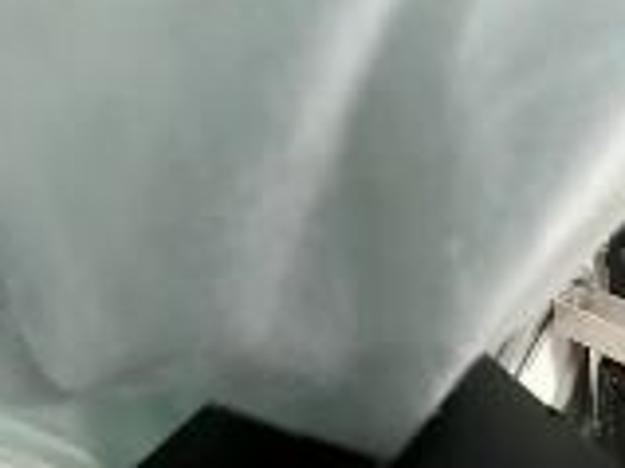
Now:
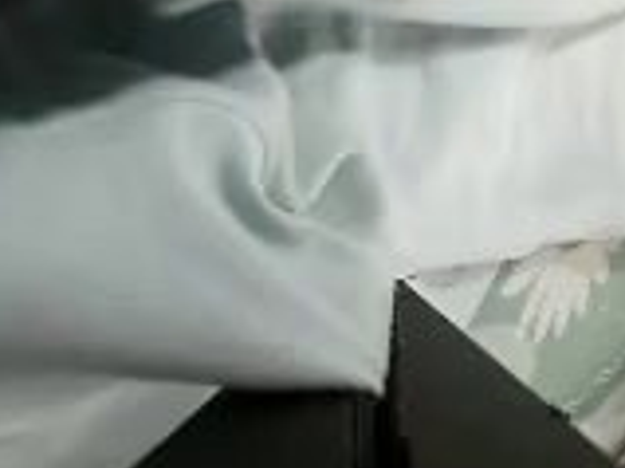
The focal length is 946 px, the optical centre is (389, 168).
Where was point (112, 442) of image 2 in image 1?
out of view
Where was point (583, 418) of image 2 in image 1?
[449, 278]
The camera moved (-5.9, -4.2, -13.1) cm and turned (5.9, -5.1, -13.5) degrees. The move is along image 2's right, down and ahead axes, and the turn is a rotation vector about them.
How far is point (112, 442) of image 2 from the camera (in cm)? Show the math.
Same point in image 1: out of view, so can't triangulate
Estimated depth ≈ 21.8 cm
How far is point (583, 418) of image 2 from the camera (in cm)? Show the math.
Same point in image 1: (449, 278)
Lens distortion: small
Corrected for the turn = (449, 278) rotated by (-5.9, 5.1, 13.5) degrees = (496, 400)
Disparity in x = 496 − 583 = -87 px
Pixels from centre = 496 − 389 = 107 px
Depth = (focal length × move right − pixels from centre × move ahead) ÷ disparity = (946 × (-5.9) − 107 × (-13.1)) ÷ (-87) = (-5581.4 − (-1401.7)) ÷ (-87) = -4179.7 ÷ (-87) = 48.0 cm
